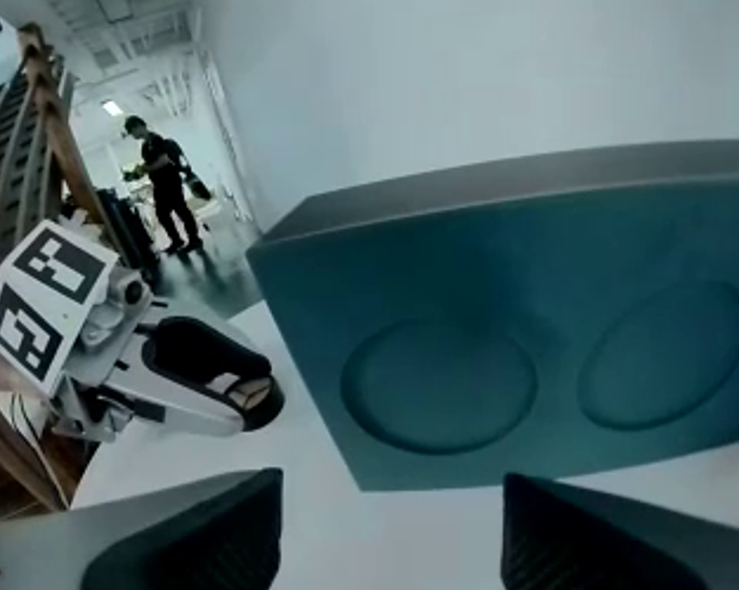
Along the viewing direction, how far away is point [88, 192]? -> 2.307 m, roughly.
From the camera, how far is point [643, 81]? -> About 0.280 m from the camera.
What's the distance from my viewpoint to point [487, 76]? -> The depth is 0.464 m.
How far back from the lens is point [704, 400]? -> Estimated at 0.123 m.
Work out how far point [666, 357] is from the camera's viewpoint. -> Looks like 0.116 m.
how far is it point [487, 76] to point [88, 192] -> They're about 3.002 m apart.
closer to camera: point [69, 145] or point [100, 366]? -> Going with point [100, 366].
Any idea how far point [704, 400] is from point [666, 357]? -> They're about 0.044 m apart.
